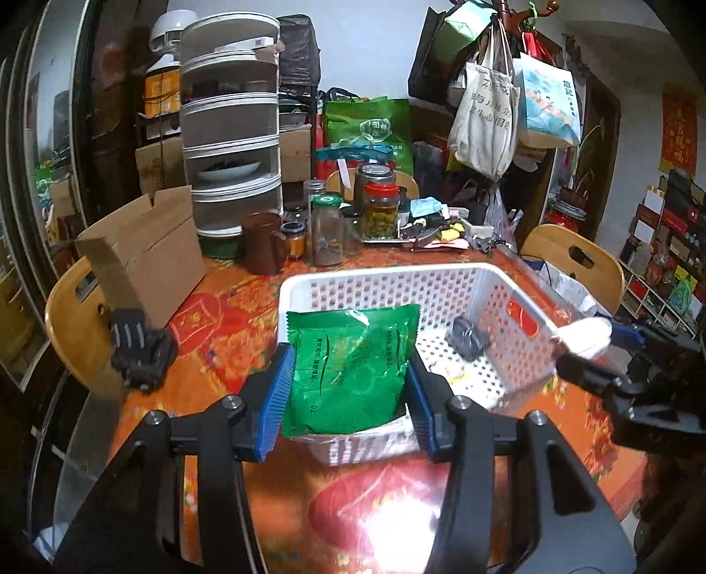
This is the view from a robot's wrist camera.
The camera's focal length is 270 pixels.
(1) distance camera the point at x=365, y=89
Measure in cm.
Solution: 113.4
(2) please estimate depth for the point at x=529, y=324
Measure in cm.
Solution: 28.5
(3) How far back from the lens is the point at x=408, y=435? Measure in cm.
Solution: 18.9
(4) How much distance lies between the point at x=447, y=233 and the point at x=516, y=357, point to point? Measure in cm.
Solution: 43.4
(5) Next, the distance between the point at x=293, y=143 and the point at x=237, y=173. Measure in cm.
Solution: 42.8
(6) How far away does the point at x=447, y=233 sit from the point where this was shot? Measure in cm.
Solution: 67.2
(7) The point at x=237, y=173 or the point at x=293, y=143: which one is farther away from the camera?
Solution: point at x=293, y=143
